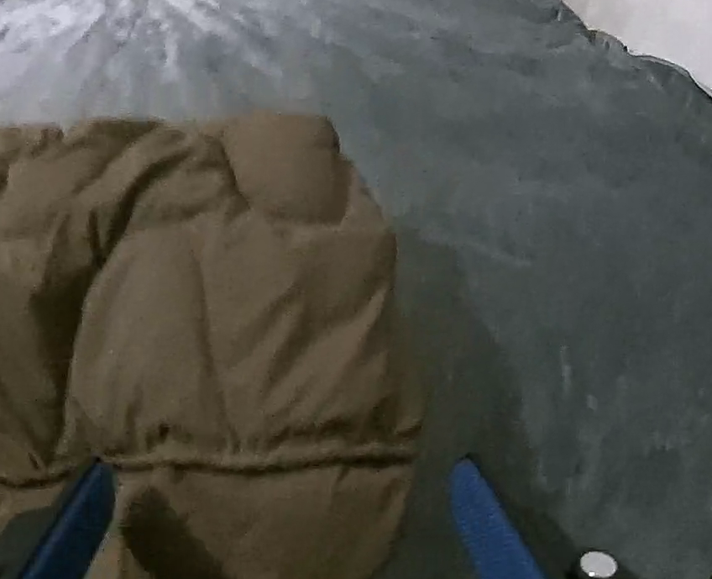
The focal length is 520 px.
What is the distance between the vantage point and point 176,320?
0.14 meters

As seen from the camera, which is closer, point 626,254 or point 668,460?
point 668,460

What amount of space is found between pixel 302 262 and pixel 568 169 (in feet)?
1.28

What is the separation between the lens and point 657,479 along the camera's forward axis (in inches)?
9.04

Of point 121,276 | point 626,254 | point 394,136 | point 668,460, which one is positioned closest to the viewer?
point 121,276

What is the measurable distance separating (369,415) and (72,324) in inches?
3.73

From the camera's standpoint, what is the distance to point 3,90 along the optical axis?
0.53 metres

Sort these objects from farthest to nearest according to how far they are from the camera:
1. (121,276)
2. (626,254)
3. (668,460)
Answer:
(626,254) → (668,460) → (121,276)

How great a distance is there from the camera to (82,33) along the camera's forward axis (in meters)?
0.73

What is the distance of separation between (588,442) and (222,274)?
20.5 centimetres

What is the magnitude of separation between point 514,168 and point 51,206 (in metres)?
0.39

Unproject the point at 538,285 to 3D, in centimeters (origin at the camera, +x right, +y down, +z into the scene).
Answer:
(12.1, -0.4, 32.8)

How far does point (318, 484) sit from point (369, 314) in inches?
1.98

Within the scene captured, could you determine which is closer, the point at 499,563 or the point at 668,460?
the point at 499,563

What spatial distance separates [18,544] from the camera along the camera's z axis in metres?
0.06

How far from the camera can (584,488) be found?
8.80 inches

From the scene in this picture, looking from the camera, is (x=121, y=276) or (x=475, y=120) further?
(x=475, y=120)

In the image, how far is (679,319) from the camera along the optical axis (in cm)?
32.2

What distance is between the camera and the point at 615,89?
66.4cm

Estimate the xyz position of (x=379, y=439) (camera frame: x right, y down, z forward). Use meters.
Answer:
(0.007, 0.040, 0.137)

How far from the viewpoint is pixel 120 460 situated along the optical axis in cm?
12.4

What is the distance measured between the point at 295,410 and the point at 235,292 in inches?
1.54

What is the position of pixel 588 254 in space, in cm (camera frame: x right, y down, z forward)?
(17.5, -2.8, 36.1)
